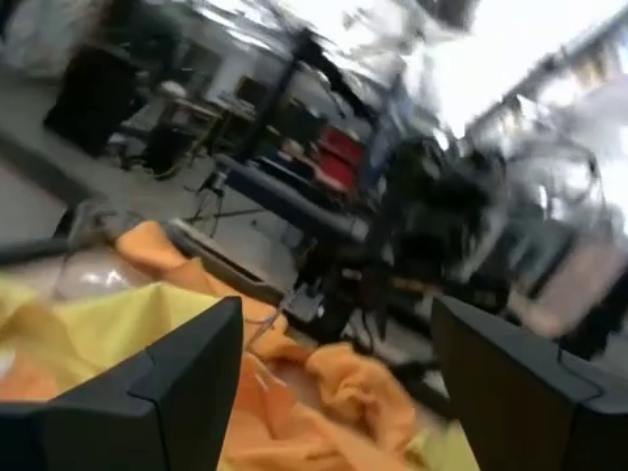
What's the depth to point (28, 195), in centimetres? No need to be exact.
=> 265 centimetres from the camera.
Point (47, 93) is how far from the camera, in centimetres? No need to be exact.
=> Maybe 511 centimetres.
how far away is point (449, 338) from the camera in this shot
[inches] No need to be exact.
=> I'd say 4 inches.
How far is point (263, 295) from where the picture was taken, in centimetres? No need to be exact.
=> Close to 76 centimetres.
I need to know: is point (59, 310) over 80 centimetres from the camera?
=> nope
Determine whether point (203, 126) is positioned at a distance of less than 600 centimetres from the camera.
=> yep
